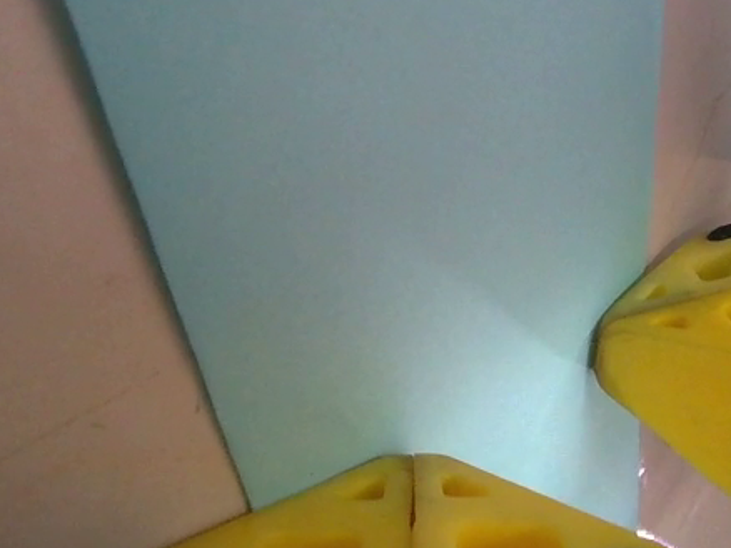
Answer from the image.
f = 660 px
(1) which one is more distant the point at (715, 69) or the point at (214, 436)
Solution: The point at (715, 69).
(2) which one is more distant the point at (131, 512) or the point at (690, 34)
Solution: The point at (690, 34).
(3) which one is more distant the point at (92, 421) or the point at (416, 216)
Solution: The point at (416, 216).
(4) distance from camera to the point at (231, 406)?
Solution: 0.070 metres.
